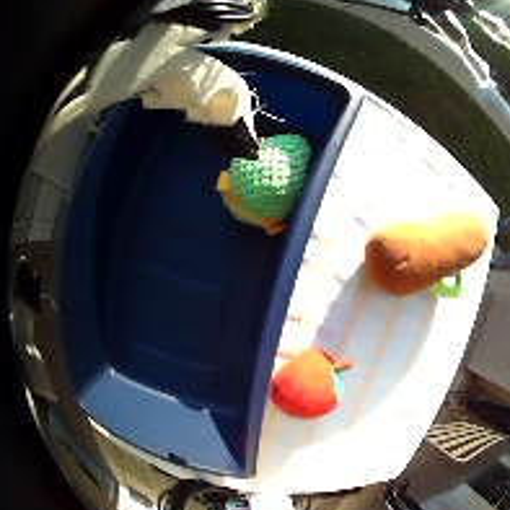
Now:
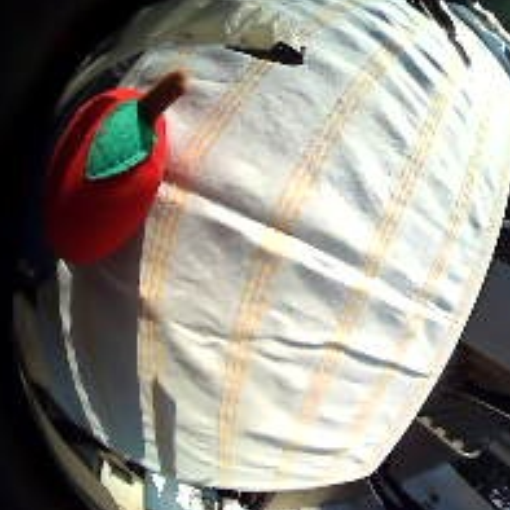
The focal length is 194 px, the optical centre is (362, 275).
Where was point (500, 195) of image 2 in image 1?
[468, 312]
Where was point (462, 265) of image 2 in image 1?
[441, 360]
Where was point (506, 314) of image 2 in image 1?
[503, 341]
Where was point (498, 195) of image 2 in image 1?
[465, 314]
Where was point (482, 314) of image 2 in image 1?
[483, 342]
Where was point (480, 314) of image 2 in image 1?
[480, 342]
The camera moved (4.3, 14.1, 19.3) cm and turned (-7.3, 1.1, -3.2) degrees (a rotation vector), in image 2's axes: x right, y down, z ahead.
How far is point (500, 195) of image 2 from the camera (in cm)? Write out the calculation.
Same point in image 1: (468, 312)
Lens distortion: too large to triangulate
Depth by eye ≈ 19.5 cm
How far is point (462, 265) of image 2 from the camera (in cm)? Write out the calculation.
Same point in image 1: (441, 360)
Lens distortion: too large to triangulate
Depth by eye ≈ 18.3 cm
